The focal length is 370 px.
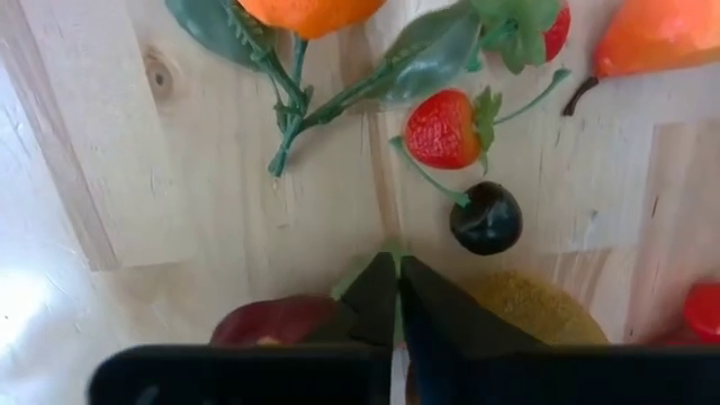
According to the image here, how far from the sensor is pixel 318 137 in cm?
12.7

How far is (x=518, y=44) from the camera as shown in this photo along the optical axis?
4.25 inches

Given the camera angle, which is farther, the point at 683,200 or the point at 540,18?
the point at 683,200

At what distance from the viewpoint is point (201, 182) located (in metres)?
0.13

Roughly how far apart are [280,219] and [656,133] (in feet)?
0.46

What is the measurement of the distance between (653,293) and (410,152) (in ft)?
0.41

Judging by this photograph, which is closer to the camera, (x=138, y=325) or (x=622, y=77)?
(x=622, y=77)

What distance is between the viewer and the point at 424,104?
117 mm

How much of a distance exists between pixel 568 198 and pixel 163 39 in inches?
6.01

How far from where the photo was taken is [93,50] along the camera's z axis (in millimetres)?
115

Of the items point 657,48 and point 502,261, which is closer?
point 657,48

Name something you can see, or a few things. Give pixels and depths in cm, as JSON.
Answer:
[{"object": "dark red fruit", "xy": [276, 322], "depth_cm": 11.8}, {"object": "kiwi", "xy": [529, 309], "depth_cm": 12.0}]

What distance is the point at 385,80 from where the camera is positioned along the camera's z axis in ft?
0.37

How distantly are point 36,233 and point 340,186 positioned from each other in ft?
0.38

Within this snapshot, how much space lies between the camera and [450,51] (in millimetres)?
113

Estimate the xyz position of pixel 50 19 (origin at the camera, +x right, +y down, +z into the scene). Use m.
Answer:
(-0.097, -0.058, 0.112)

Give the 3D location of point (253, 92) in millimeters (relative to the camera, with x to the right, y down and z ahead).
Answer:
(-37, -38, 121)

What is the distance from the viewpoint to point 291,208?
0.14 meters
